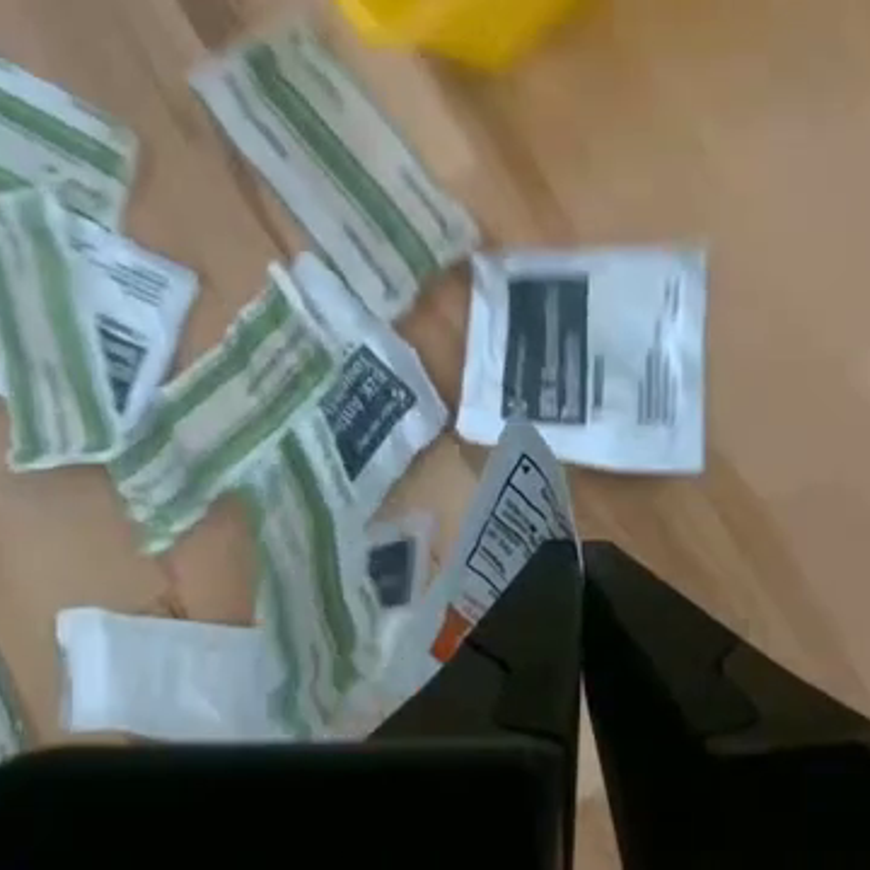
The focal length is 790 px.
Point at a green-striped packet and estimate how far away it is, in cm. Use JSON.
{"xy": [392, 230], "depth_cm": 19.5}
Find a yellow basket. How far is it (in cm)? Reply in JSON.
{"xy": [467, 35], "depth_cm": 15.9}
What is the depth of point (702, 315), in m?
0.176
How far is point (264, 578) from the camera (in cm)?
20.6
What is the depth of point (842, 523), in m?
0.169
